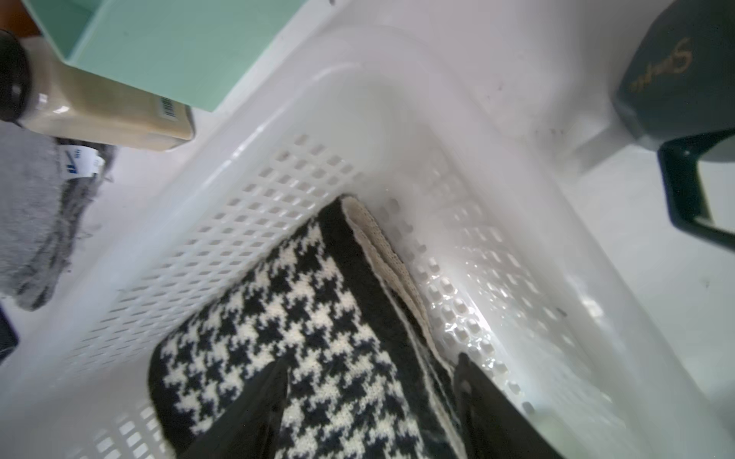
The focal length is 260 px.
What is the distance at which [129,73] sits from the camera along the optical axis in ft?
0.501

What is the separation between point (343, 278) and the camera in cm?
13.7

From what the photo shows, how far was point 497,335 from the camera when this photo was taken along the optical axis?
0.588 ft

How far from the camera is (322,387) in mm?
154

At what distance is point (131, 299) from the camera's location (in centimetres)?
13.3

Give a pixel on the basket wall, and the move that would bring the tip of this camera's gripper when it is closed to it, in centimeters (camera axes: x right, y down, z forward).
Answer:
(397, 99), offset (0.9, -9.1, -0.9)

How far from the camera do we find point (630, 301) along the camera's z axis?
7.0cm

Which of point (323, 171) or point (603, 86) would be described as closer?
point (323, 171)

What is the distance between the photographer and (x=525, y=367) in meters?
0.175

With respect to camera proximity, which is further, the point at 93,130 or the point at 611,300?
the point at 93,130

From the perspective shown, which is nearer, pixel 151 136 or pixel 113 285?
pixel 113 285

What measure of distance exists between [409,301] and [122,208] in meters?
0.288

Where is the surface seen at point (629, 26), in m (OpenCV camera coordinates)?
(0.148, -0.106, 0.145)

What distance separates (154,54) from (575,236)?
225 mm

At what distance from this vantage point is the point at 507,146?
73 mm

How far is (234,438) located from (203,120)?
0.230 meters

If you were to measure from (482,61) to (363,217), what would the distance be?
0.120m

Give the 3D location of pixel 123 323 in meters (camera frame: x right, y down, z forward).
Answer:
(-0.142, 0.052, 0.149)
